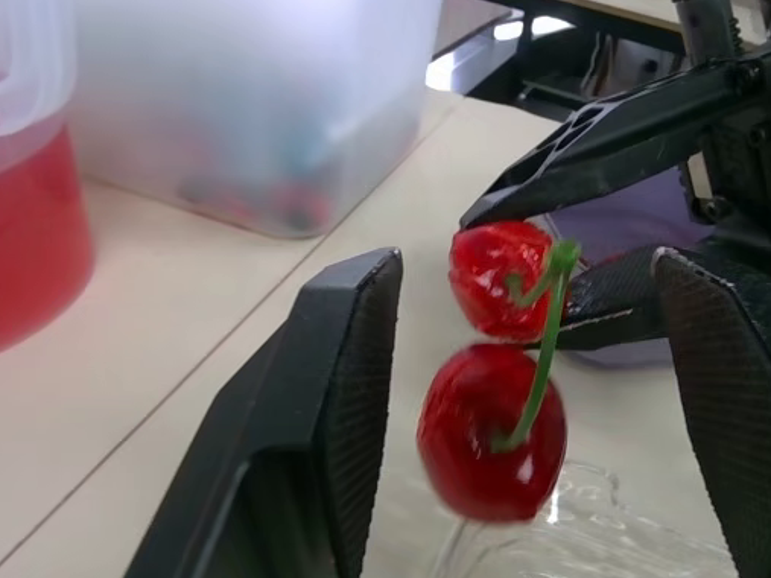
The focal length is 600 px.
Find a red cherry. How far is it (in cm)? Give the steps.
Position in the image: (479, 390)
Endpoints: (491, 344), (491, 520)
Apparent size = 520 − 344 = 176 px
True size ≈ 2.9 cm
Depth = focal length × true size / apparent size = 600 × 2.9 / 176 = 9.9 cm
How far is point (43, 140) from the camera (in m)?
0.299
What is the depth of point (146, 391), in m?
0.307
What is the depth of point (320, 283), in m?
0.079
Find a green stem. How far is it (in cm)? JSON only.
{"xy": [563, 256], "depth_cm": 10.8}
